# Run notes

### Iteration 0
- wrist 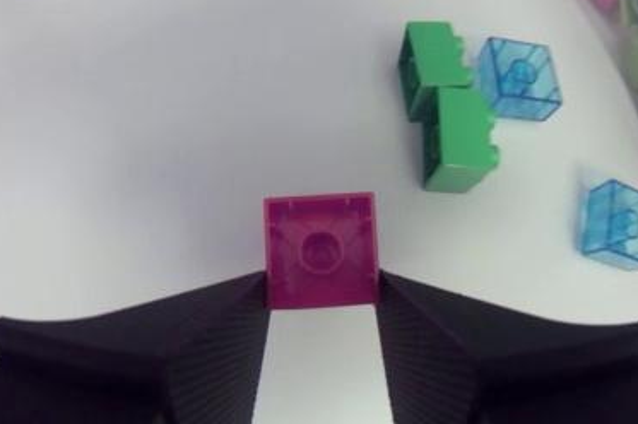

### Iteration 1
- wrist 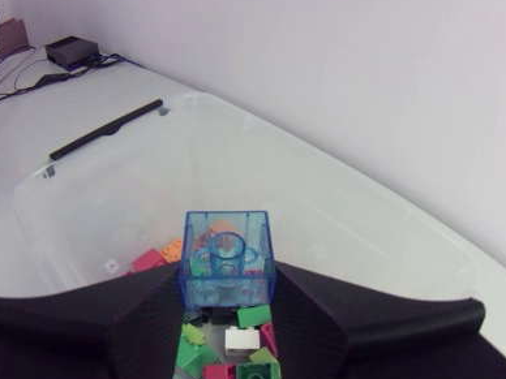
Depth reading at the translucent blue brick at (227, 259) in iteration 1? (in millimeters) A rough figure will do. About 102 millimeters
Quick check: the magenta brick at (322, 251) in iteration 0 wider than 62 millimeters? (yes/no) No
